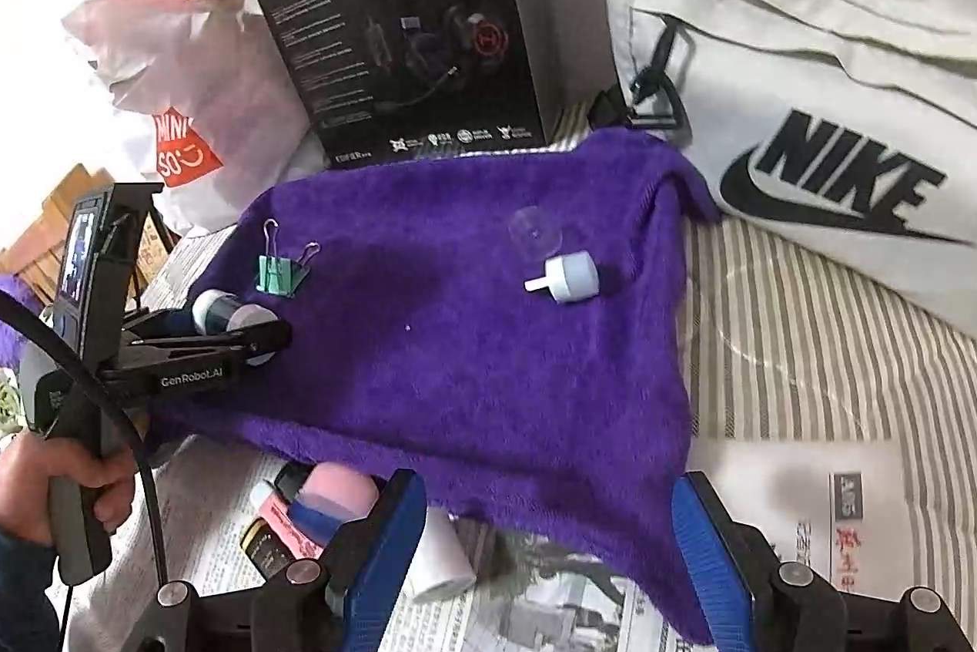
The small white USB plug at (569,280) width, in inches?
0.9 in or so.

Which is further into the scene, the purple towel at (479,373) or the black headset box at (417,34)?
The black headset box is further away.

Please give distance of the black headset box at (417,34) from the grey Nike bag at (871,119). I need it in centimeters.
About 30.0 cm, straight-line.

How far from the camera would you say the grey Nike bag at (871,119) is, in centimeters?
The depth is 15.7 cm.

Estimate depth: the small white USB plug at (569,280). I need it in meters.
The small white USB plug at (569,280) sits about 0.228 m away.

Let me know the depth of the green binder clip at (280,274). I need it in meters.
0.293 m, roughly.

